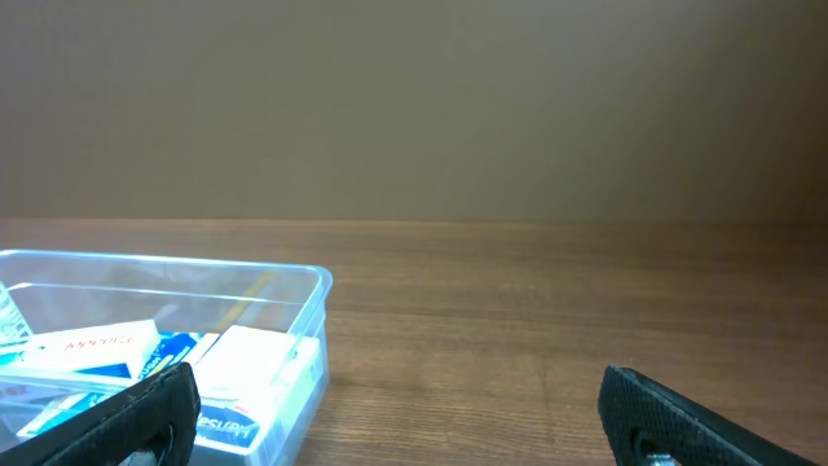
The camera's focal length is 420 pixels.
TCP lateral offset to the container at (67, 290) (centimetres; positive means left) ... 31.0
remaining stroke from the fingertips to the container (centimetres) ... 24.4
